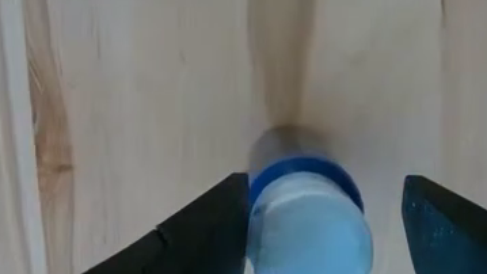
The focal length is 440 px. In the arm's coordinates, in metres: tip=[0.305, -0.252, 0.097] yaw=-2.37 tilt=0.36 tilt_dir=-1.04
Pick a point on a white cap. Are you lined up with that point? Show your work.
White cap: pixel (312, 250)
Spot straight below the gripper: (326, 200)
Error right in the image ≈ -0.006 m
Error up in the image ≈ -0.008 m
Image right, in the arm's axes = (cos(yaw), sin(yaw)) = (cos(-2.37), sin(-2.37)) = (-0.717, -0.697)
Image up, in the arm's axes = (-sin(yaw), cos(yaw)) = (0.697, -0.717)
Move = error right × image right + error up × image up = -0.006 × (-0.717, -0.697) + (-0.008) × (0.697, -0.717) = (-0.001, 0.010) m
Goal = tip + move = (0.305, -0.252) + (-0.001, 0.010) = (0.304, -0.242) m
Length of the move = √((-0.001)² + 0.010²) = 0.010 m
Lined up (within 0.02 m)? 0.010 < 0.02, so yes
